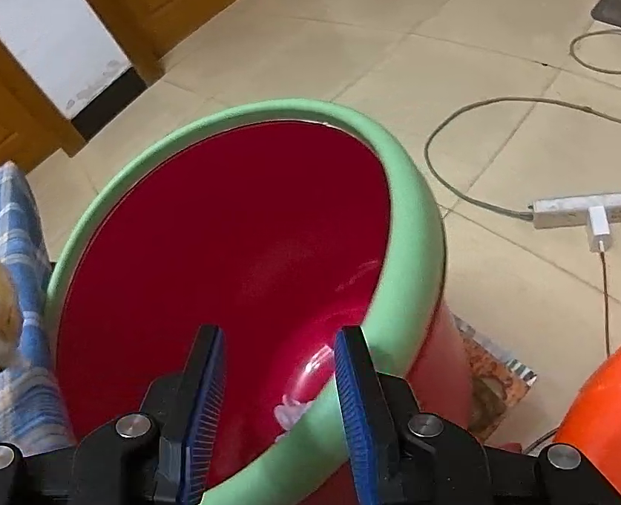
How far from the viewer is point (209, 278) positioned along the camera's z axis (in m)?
0.358

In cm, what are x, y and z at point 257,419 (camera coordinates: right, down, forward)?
(-4.6, 15.1, 39.3)

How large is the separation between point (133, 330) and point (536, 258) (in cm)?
63.1

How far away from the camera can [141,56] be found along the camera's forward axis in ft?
5.578

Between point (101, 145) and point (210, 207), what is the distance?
1556 mm

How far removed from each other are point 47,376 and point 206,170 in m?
0.170

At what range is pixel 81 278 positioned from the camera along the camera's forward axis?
281 millimetres

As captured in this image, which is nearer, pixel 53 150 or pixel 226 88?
pixel 226 88

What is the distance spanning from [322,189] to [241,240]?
0.276ft

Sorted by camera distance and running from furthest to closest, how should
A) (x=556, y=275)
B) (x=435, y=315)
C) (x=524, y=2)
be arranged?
(x=524, y=2) → (x=556, y=275) → (x=435, y=315)

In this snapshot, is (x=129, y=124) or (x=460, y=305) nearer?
(x=460, y=305)

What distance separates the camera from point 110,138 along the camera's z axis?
5.378 feet

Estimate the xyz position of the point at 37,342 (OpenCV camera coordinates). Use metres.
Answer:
(-0.143, 0.050, 0.210)

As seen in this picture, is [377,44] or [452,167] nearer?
[452,167]

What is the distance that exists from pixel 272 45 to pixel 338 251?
1405mm

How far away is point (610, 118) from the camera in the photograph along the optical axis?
781 millimetres

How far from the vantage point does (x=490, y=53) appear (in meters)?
1.048

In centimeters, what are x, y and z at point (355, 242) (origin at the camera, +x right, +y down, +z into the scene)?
(3.3, -0.7, 34.1)

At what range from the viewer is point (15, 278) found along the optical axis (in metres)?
0.249

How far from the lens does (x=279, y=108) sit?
254 millimetres

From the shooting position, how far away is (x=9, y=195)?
33.9cm

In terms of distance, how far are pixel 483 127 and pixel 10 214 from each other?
0.891 meters

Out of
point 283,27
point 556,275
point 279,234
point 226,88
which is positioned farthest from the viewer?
point 283,27
